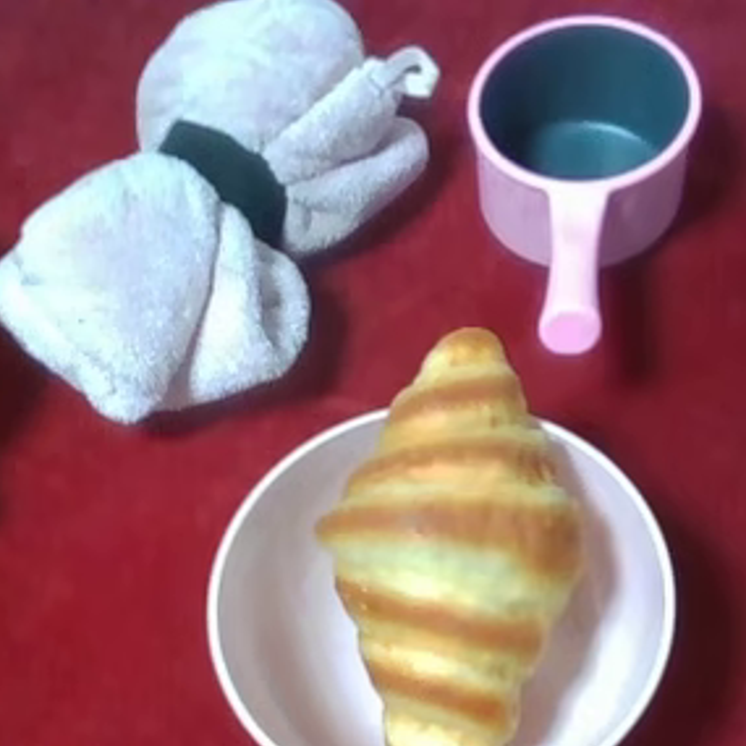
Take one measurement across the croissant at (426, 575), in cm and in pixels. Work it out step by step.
Physical size ≈ 7.7 cm
Endpoints: (345, 603), (578, 526)
Size in the image = √((578 − 345)² + (603 − 526)²) = 245 px
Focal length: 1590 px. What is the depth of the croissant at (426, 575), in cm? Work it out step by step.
Distance from the camera = focal length × physical size ÷ size in the image = 1590 × 7.7 ÷ 245 = 50.0 cm
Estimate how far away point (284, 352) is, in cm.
60.4
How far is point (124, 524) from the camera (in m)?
0.619
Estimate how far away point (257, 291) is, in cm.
59.7
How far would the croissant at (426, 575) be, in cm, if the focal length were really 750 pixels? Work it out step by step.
Distance from the camera = focal length × physical size ÷ size in the image = 750 × 7.7 ÷ 245 = 23.6 cm
